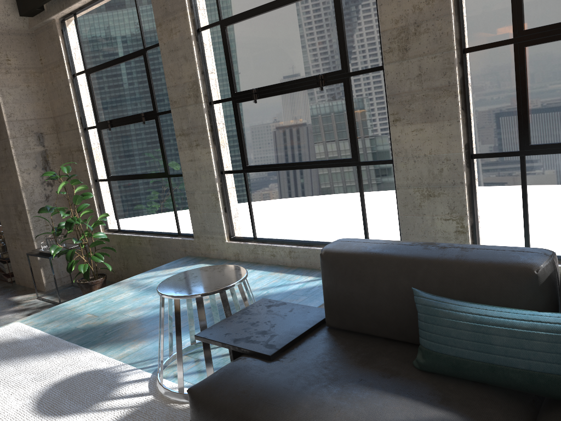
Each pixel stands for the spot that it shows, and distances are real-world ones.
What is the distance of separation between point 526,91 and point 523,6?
449mm

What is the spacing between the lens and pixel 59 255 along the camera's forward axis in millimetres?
5232

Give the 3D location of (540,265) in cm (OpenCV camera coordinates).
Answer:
(74, 16, 139)

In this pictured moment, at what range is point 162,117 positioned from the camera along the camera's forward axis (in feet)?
15.8

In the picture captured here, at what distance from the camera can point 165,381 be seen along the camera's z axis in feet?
7.93

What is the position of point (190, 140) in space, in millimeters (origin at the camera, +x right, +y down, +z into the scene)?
(-837, -653, 4510)

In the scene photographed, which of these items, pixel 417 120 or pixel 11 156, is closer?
pixel 417 120

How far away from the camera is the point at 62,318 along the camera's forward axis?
359 centimetres

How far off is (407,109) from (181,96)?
2.23 metres

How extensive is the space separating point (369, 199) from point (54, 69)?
435 cm

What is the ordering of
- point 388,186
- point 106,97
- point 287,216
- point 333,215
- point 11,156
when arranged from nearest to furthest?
point 388,186
point 333,215
point 287,216
point 106,97
point 11,156

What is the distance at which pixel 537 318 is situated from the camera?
1.27m

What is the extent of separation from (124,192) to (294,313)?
159 inches

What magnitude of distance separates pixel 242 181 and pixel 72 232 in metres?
3.15

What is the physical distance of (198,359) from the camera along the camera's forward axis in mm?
2612

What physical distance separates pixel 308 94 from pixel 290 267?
140 cm

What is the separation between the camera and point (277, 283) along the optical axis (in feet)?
12.1

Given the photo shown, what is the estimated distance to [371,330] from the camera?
5.76 ft

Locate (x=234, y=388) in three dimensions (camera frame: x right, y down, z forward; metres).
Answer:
(-0.15, 0.57, 1.56)

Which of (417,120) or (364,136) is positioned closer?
(417,120)

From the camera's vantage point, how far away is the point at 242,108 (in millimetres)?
4094

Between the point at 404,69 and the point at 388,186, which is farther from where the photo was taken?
the point at 388,186

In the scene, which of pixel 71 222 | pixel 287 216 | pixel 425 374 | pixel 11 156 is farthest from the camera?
pixel 11 156
